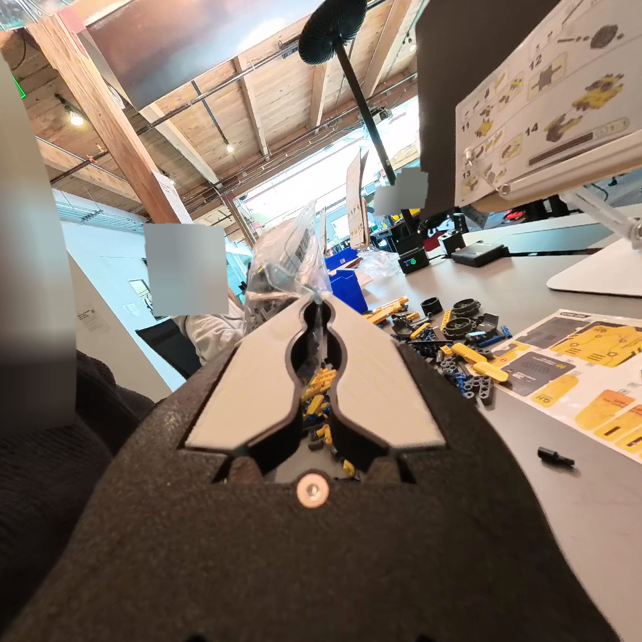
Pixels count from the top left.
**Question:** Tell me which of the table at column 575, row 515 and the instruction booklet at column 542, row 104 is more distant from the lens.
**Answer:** the instruction booklet

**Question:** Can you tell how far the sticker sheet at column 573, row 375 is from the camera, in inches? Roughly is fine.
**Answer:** roughly 8 inches

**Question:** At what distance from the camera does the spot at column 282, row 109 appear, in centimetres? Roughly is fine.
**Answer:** roughly 489 centimetres

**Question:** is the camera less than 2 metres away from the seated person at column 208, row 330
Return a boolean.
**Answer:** true

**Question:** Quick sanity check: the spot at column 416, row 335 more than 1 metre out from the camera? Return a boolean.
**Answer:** false

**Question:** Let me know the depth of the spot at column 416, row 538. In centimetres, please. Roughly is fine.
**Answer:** roughly 5 centimetres

